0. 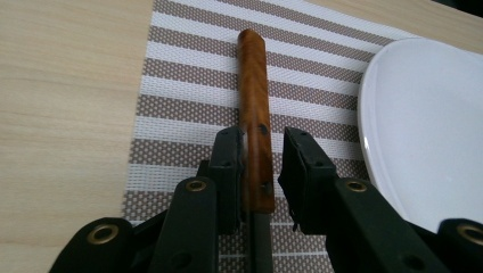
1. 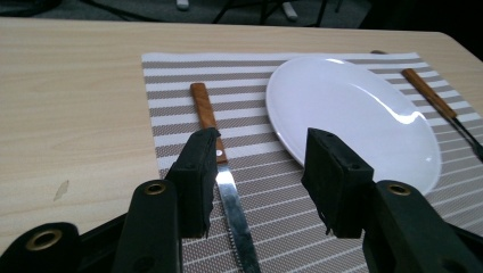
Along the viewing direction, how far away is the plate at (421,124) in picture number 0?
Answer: Around 6.4 inches
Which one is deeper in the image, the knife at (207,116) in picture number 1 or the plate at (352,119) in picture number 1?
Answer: The plate
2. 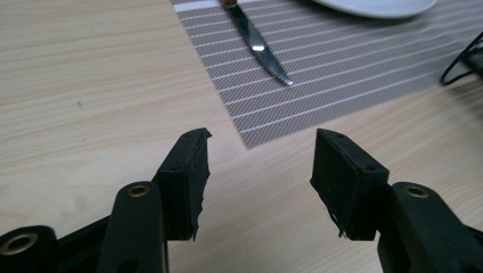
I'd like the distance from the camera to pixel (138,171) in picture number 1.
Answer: Around 7.9 inches
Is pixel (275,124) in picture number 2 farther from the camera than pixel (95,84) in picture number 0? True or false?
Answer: True
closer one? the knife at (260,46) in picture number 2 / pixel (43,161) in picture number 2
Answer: Pixel (43,161) in picture number 2
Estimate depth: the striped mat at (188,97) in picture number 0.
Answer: Around 4.9 inches
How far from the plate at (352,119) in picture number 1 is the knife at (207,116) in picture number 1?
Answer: Around 6.6 inches
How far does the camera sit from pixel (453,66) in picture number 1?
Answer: Around 17.1 inches
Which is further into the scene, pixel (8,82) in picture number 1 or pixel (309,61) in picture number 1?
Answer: Pixel (309,61) in picture number 1
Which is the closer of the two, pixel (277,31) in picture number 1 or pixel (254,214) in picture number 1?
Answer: Pixel (254,214) in picture number 1
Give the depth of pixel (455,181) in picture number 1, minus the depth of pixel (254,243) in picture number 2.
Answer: 5.5 inches
